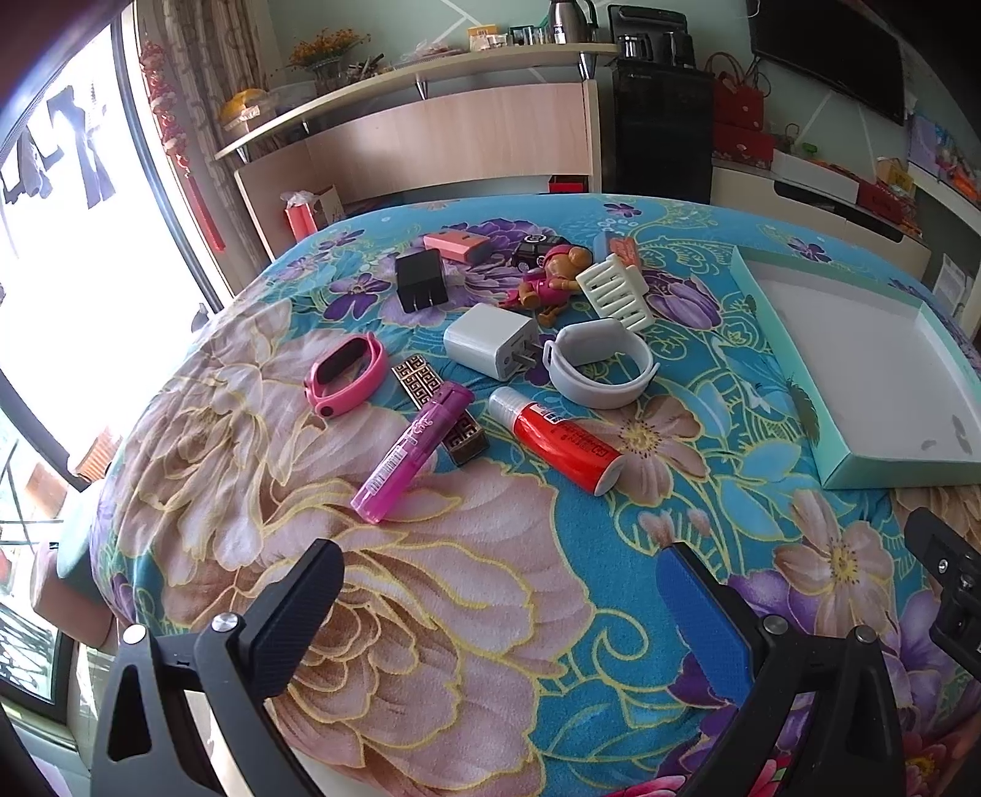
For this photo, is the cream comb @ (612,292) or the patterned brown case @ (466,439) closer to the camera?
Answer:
The patterned brown case.
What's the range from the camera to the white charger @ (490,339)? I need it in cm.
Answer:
20.9 cm.
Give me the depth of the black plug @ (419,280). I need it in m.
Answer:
0.272 m.
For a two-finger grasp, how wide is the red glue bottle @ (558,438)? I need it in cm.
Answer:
2.1 cm.
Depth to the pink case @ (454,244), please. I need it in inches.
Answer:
12.8 in.
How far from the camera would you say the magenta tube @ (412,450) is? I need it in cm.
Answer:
17.4 cm.
